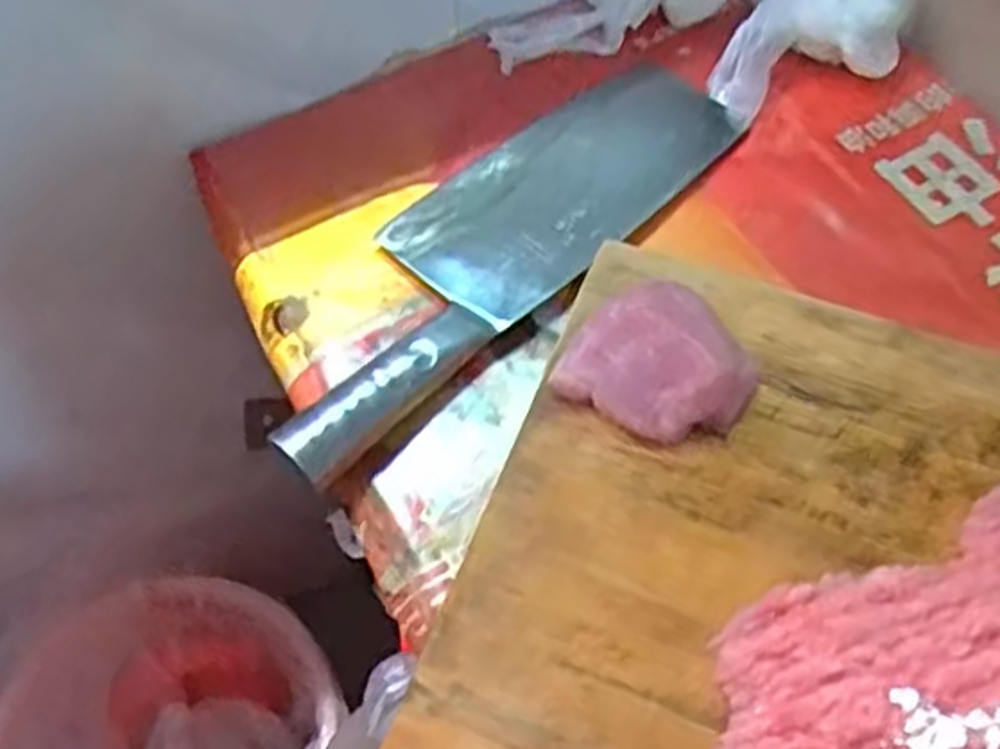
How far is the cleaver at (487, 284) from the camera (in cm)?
50.6
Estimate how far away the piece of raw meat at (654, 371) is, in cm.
44.0
